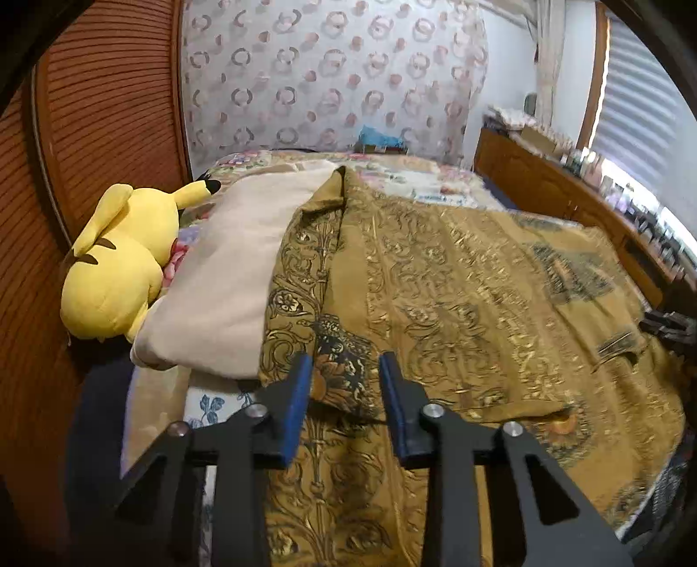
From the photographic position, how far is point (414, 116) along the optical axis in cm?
168.2

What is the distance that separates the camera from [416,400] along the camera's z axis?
0.085 meters

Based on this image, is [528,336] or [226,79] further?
[226,79]

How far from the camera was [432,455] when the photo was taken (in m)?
0.063

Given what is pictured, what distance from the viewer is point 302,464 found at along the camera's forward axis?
0.122 meters

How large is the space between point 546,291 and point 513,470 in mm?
254

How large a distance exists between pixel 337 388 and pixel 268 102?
6.552ft

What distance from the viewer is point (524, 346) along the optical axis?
178mm

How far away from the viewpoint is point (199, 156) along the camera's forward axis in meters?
1.657

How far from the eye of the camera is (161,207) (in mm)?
476

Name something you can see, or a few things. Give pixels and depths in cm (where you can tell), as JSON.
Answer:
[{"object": "yellow plush toy", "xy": [117, 261], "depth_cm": 35.7}, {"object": "cream pillow", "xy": [235, 271], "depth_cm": 17.2}, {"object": "slatted wooden door", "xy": [109, 109]}, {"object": "mustard-brown garment", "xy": [458, 279], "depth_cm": 22.5}]

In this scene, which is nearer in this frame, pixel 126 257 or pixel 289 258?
pixel 289 258

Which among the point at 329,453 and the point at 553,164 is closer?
the point at 329,453

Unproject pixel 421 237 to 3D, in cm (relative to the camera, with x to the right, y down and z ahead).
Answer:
(7.5, -5.1, 25.1)

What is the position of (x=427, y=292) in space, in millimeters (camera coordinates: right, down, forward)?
(65, 2, 206)

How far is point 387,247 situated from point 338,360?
11.5cm

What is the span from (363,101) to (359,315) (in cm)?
198.5

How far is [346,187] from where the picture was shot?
261 mm
